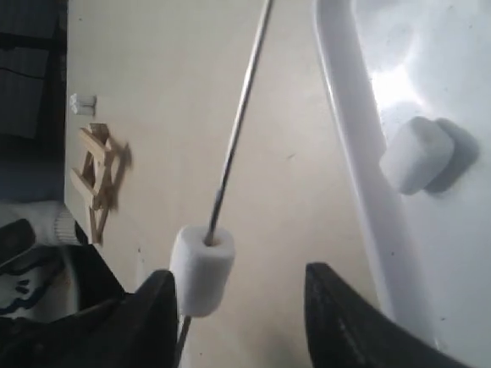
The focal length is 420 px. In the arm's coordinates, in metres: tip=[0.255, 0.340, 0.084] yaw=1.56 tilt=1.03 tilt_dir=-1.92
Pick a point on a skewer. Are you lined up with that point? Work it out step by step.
Skewer: at (237, 127)
Going straight down, the gripper lands at: (435, 262)
Error right in the picture ~ -0.146 m
Error up in the picture ~ 0.062 m
Picture right, in the arm's axes = (cos(yaw), sin(yaw)) = (cos(1.56), sin(1.56)) = (0.011, 1.000)
Picture up, in the arm's axes = (-sin(yaw), cos(yaw)) = (-1.000, 0.011)
Move = error right * picture right + error up * picture up = -0.146 * (0.011, 1.000) + 0.062 * (-1.000, 0.011) = (-0.064, -0.145) m
New position = tip + move = (0.255, 0.340) + (-0.064, -0.145) = (0.191, 0.195) m
Length of the move = sqrt((-0.064)**2 + (-0.145)**2) = 0.158 m
Lined up (within 0.02 m)? 0.158 >= 0.02, so no
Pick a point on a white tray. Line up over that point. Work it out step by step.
White tray: at (364, 169)
Going straight down, the gripper lands at: (435, 262)
Error right in the picture ~ -0.034 m
Error up in the picture ~ 0.038 m
Picture right, in the arm's axes = (cos(yaw), sin(yaw)) = (cos(1.56), sin(1.56)) = (0.011, 1.000)
Picture up, in the arm's axes = (-sin(yaw), cos(yaw)) = (-1.000, 0.011)
Move = error right * picture right + error up * picture up = -0.034 * (0.011, 1.000) + 0.038 * (-1.000, 0.011) = (-0.038, -0.034) m
New position = tip + move = (0.255, 0.340) + (-0.038, -0.034) = (0.217, 0.306) m
Length of the move = sqrt((-0.038)**2 + (-0.034)**2) = 0.051 m
Already lined up (within 0.02 m)? 0.051 >= 0.02, so no
